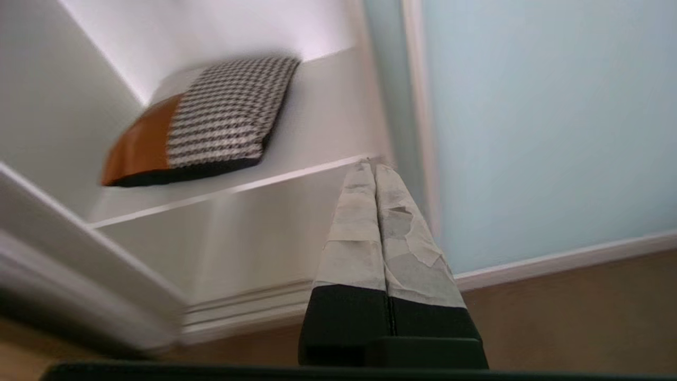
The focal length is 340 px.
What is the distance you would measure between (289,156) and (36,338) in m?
0.729

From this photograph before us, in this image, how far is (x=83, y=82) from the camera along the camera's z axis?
34.25 inches

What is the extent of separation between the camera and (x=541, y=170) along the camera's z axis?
2.110 feet

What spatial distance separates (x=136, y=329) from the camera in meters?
0.954

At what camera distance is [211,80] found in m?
0.833

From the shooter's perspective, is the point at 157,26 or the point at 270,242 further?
the point at 270,242

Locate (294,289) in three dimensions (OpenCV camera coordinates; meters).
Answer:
(-0.141, 0.299, 1.048)

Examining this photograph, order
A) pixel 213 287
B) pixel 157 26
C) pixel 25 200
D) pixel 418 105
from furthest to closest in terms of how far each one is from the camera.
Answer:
1. pixel 213 287
2. pixel 157 26
3. pixel 25 200
4. pixel 418 105

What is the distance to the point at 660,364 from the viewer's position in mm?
782

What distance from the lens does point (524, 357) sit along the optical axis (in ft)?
2.892

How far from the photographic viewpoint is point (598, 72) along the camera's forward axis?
0.501 metres

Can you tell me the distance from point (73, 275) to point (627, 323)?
1.325m

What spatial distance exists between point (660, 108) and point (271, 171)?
70.4cm

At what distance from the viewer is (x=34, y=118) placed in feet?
2.401

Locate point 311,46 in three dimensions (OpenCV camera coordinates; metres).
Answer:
(-0.083, -0.410, 0.960)

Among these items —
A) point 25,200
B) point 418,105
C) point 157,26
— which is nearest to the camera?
point 418,105

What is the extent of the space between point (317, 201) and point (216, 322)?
1.712ft

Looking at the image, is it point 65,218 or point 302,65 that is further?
point 302,65

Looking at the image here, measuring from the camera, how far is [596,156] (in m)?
0.626

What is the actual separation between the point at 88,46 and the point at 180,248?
0.627 meters

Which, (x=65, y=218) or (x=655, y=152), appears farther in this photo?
(x=65, y=218)

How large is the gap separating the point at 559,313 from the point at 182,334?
1.093 m

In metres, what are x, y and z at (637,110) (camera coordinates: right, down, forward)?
(0.486, -0.134, 0.557)
